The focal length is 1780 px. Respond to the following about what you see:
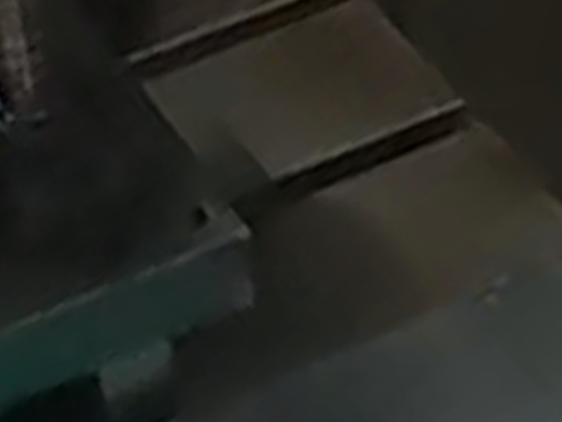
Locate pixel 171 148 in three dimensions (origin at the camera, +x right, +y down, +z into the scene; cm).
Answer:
(-4.9, -2.8, 79.6)

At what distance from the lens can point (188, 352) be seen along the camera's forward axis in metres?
0.781

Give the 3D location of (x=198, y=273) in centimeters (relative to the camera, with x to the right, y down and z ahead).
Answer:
(-3.5, 2.7, 75.5)

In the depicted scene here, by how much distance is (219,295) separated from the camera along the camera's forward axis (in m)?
0.759

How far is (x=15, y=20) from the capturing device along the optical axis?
28.11 inches

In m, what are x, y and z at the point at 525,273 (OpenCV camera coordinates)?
(0.106, 0.027, 0.781)

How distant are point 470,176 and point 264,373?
0.346 m

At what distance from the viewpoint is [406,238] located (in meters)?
1.123

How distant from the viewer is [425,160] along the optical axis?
1.114 meters

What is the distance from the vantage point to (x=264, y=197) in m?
1.061

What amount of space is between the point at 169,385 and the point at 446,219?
0.376 m

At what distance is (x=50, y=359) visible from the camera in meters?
0.751

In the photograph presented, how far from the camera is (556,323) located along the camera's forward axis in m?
0.784

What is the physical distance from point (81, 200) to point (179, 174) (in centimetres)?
5.0

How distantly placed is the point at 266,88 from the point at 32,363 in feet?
1.596

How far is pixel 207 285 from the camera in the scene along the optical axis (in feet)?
2.482
